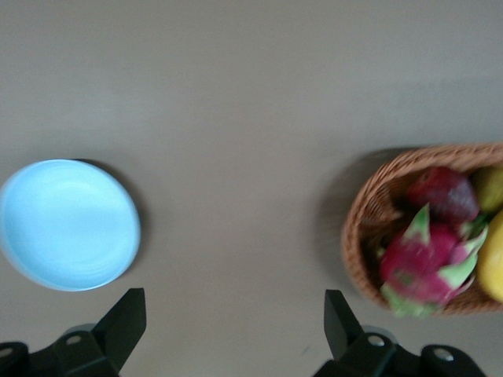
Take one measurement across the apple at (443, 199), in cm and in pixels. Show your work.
Real span ≈ 6.8 cm
Edges: (433, 216), (461, 173)
Span in the image = √((461 − 433)² + (216 − 173)²) = 51 px
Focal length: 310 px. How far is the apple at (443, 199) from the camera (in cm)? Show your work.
Distance from the camera = focal length × real span / span in the image = 310 × 6.8 / 51 = 41.3 cm
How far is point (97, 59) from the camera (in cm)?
41.2
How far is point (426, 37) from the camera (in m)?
0.423
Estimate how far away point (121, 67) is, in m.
0.415
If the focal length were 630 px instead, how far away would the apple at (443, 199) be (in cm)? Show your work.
Distance from the camera = focal length × real span / span in the image = 630 × 6.8 / 51 = 84.0 cm
